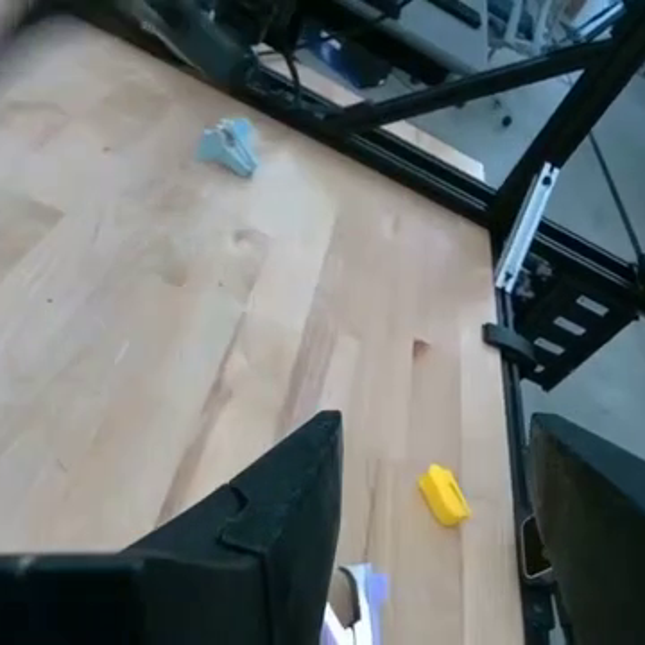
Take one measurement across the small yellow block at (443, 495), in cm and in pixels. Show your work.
Physical span ≈ 4.0 cm
Edges: (429, 467), (457, 523)
Span in pixels = √((457 − 429)² + (523 − 467)²) = 63 px
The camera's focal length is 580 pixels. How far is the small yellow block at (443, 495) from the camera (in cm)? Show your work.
Depth = focal length × physical span / span in pixels = 580 × 4.0 / 63 = 36.8 cm
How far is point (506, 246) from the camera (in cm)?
65.5
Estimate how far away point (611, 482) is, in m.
0.07
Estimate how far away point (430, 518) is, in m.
0.38
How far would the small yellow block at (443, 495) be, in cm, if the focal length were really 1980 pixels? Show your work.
Depth = focal length × physical span / span in pixels = 1980 × 4.0 / 63 = 125.7 cm
